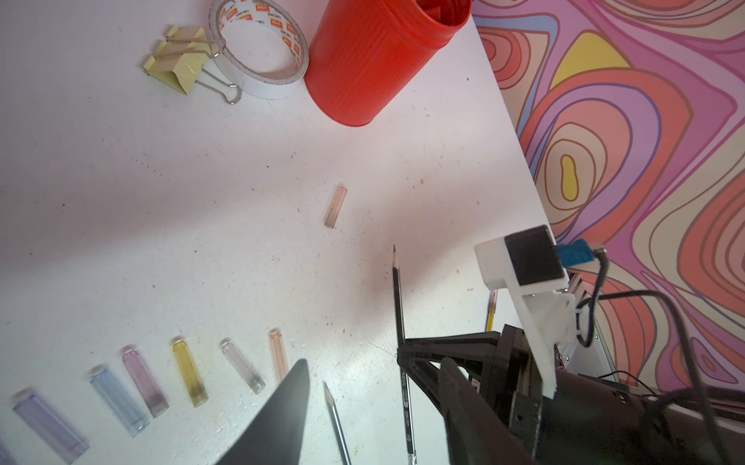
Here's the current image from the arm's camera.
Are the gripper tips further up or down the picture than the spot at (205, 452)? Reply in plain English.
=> In the picture, the gripper tips appear further up.
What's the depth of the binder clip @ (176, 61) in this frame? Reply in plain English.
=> The depth is 213 mm.
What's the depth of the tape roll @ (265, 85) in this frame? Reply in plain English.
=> The depth is 255 mm.
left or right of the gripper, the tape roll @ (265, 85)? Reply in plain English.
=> For the tape roll @ (265, 85), it's left.
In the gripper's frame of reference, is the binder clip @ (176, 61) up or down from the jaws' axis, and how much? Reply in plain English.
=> Move 107 mm up.
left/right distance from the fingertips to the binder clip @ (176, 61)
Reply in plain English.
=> 161 mm left.
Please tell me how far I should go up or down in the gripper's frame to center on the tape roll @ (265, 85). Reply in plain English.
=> It's 90 mm up.
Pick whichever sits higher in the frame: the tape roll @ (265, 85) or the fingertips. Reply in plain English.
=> In the frame, the tape roll @ (265, 85) appears higher than the fingertips.
